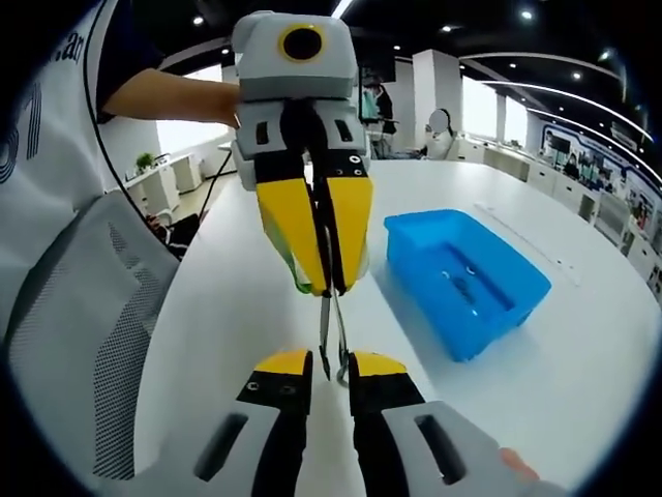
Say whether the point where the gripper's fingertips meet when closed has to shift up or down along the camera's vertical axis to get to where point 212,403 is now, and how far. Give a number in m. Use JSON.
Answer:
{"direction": "down", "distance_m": 0.054}

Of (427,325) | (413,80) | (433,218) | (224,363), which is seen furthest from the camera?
(413,80)

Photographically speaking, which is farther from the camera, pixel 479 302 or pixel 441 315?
pixel 479 302

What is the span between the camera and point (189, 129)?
9.916 feet

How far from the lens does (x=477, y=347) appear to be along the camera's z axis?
0.400 feet

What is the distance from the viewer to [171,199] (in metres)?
2.487

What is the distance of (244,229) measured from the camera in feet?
1.141

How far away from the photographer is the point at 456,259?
251 millimetres

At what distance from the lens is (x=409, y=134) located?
372.3 cm

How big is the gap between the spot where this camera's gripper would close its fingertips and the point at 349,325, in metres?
0.061

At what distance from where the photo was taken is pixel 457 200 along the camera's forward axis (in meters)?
0.425

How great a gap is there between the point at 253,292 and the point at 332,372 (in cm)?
12.4

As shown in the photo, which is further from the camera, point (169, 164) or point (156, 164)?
point (156, 164)

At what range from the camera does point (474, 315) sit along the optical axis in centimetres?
12.0

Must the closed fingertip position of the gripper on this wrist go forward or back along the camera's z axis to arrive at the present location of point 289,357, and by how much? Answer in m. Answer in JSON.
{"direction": "back", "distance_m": 0.033}

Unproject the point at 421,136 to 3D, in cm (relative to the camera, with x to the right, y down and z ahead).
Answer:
(166.0, -217.5, 344.3)

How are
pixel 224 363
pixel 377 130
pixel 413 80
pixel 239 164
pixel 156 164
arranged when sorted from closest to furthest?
pixel 239 164, pixel 224 363, pixel 377 130, pixel 156 164, pixel 413 80

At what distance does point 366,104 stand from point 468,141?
1.884m

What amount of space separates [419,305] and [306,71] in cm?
21.7

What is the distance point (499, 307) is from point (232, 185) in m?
0.684

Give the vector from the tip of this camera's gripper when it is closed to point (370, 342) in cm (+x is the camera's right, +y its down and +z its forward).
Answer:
(2.8, 1.3, 4.4)

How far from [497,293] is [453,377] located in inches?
4.75

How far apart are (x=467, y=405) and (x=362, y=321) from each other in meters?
0.120

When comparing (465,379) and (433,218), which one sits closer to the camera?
(465,379)

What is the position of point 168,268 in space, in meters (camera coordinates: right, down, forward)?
(-0.242, 0.024, 0.253)

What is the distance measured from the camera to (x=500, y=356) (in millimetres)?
135

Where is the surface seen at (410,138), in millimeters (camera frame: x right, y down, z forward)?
(1548, -2285, 3764)
